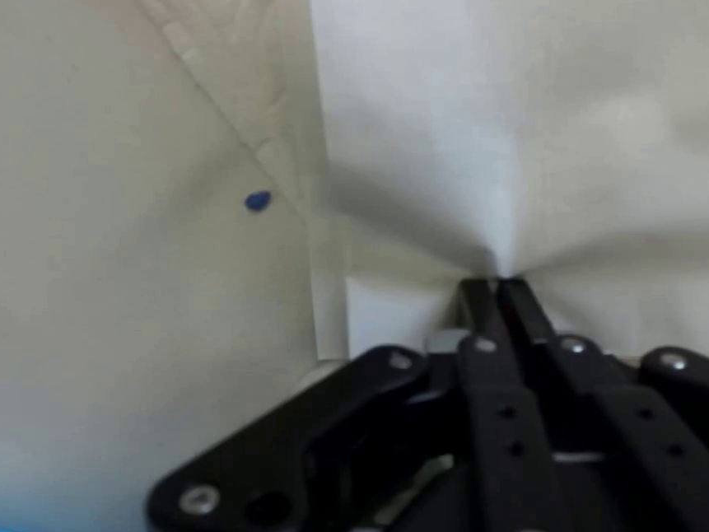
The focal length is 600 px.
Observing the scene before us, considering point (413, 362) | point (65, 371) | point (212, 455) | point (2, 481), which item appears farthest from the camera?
point (2, 481)

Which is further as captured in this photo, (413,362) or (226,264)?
(226,264)

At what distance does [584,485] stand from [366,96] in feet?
0.313

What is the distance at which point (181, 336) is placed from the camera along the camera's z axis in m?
0.184

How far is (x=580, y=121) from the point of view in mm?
145

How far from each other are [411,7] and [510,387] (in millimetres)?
84

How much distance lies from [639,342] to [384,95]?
0.352 ft

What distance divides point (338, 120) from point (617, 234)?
0.081m

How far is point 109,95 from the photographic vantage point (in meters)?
0.146

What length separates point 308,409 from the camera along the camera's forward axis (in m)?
0.105

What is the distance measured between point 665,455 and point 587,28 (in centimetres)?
9.5

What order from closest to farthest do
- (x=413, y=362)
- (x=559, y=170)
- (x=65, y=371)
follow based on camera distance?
(x=413, y=362)
(x=559, y=170)
(x=65, y=371)

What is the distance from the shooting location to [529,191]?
155 millimetres

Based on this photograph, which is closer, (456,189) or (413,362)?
(413,362)

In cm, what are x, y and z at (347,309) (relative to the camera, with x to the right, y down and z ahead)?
(-0.2, 1.2, 17.4)

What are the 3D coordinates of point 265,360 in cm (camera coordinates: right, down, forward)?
(-2.7, 2.9, 18.7)

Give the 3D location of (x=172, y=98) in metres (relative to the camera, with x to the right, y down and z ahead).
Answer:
(-0.043, -0.040, 0.146)

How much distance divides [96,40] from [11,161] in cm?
4.1

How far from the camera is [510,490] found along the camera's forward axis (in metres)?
0.077

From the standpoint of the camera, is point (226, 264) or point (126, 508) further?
point (126, 508)

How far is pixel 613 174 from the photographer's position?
15.2 cm

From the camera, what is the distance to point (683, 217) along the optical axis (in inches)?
6.18

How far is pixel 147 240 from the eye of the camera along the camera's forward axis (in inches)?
6.56
